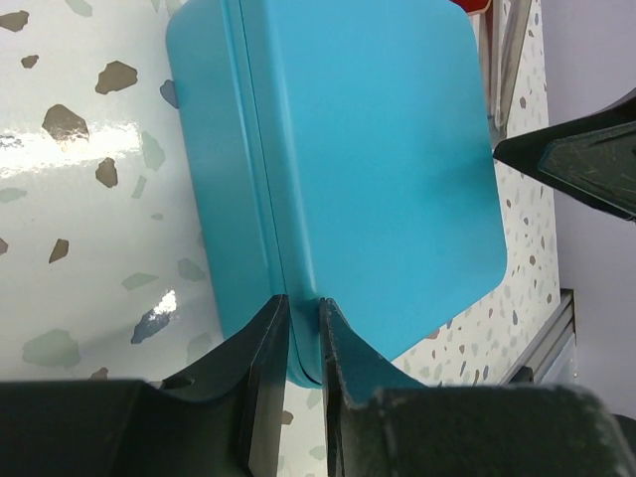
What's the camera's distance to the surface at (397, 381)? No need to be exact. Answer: The range from the camera to the surface at (397, 381) is 0.08m.
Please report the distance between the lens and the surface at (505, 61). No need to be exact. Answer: Looking through the camera, the surface at (505, 61) is about 0.39m away.
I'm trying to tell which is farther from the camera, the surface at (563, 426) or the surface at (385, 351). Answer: Between the surface at (563, 426) and the surface at (385, 351), the greater distance from the camera belongs to the surface at (385, 351).
